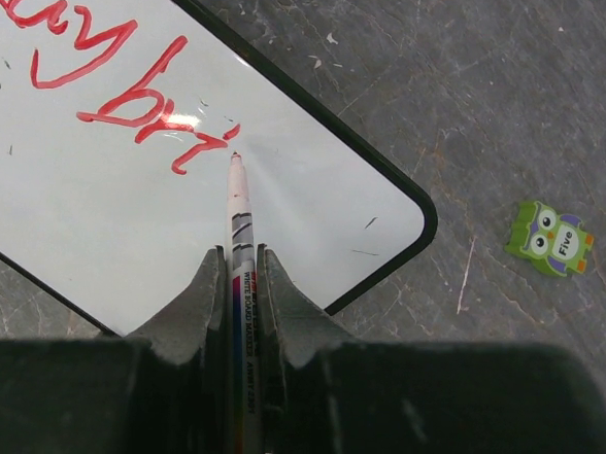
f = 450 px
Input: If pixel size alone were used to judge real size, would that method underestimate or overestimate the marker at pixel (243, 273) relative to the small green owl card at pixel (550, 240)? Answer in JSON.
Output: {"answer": "overestimate"}
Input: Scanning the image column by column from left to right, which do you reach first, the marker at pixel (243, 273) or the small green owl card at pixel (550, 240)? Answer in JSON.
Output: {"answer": "the marker"}
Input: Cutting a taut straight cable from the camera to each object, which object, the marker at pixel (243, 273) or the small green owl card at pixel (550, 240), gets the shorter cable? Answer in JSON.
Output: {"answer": "the marker"}
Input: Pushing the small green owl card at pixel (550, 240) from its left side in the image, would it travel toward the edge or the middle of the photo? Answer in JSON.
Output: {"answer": "the edge"}
